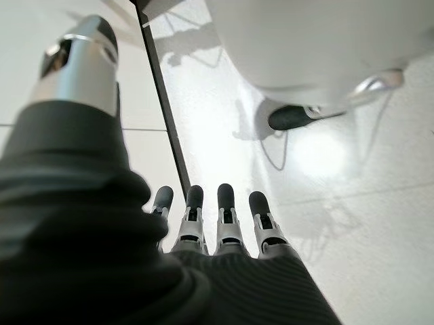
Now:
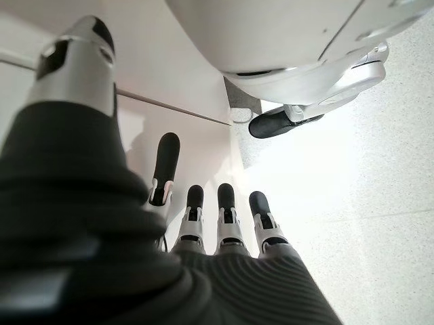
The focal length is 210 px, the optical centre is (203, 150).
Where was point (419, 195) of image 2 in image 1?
[335, 186]
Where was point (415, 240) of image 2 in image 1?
[337, 228]
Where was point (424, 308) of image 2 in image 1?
[356, 296]
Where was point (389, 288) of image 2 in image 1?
[319, 274]
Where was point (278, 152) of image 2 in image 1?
[215, 152]
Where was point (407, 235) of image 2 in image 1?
[328, 224]
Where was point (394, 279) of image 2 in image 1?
[322, 265]
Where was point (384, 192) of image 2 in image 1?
[303, 184]
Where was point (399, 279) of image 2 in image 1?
[327, 265]
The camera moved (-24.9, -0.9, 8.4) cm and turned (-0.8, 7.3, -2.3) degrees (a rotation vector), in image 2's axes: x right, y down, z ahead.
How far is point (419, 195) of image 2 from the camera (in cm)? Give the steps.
Match in image 1: (335, 186)
Lens distortion: too large to triangulate
Depth by eye ≈ 51.8 cm
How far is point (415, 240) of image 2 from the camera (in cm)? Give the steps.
Match in image 1: (337, 228)
Lens distortion: too large to triangulate
Depth by eye ≈ 53.0 cm
